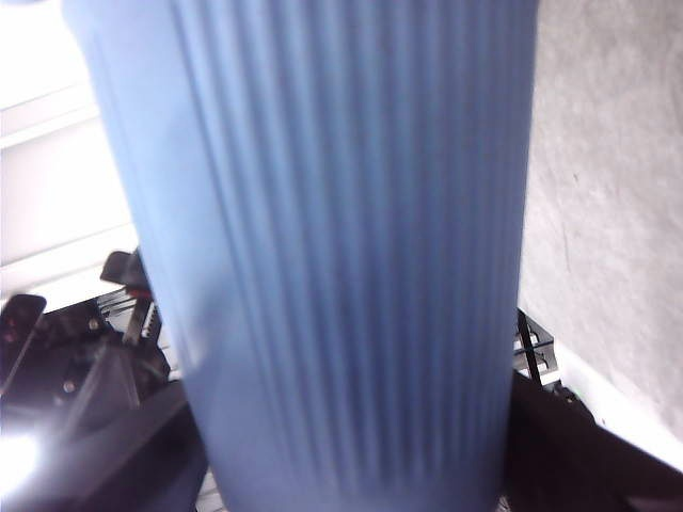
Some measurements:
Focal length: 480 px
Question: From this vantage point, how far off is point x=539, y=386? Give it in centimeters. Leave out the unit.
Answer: 10

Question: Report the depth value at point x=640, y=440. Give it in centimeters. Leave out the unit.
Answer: 33

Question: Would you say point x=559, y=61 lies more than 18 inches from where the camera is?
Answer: Nope

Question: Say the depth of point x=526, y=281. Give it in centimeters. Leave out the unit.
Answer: 47

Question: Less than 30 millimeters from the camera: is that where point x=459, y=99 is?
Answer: Nope

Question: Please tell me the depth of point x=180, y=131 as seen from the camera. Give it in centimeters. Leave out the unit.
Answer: 6

